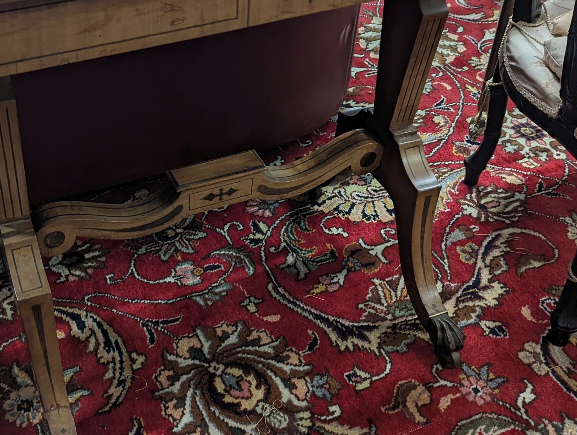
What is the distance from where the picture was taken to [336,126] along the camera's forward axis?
1.83 metres

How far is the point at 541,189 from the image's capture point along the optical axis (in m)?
1.92

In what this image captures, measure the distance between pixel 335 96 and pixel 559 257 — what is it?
67 cm

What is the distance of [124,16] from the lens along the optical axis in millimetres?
811

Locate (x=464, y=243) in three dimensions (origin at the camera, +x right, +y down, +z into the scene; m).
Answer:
(0.40, 0.06, 1.74)

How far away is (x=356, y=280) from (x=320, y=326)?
159 mm

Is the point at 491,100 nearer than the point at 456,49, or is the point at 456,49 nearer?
the point at 491,100

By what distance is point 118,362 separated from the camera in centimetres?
140

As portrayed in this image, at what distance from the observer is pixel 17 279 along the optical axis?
105cm

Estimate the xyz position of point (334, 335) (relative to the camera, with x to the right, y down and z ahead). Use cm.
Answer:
(9, 23, 150)

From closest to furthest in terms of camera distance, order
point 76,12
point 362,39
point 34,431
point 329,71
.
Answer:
point 76,12
point 34,431
point 329,71
point 362,39

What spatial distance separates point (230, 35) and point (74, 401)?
850mm

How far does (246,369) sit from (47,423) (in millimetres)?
386

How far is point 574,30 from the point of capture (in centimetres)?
127

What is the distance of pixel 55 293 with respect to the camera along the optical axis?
1517 millimetres

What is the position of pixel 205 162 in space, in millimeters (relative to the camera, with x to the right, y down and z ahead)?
(-142, -93, 1229)

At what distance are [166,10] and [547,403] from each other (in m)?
1.02

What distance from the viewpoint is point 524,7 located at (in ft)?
4.94

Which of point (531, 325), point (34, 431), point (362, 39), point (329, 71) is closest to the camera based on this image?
point (34, 431)

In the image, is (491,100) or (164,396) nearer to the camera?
(164,396)

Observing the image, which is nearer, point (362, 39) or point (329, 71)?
point (329, 71)

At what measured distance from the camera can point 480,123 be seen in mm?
2040

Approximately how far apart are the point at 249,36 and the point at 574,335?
92cm
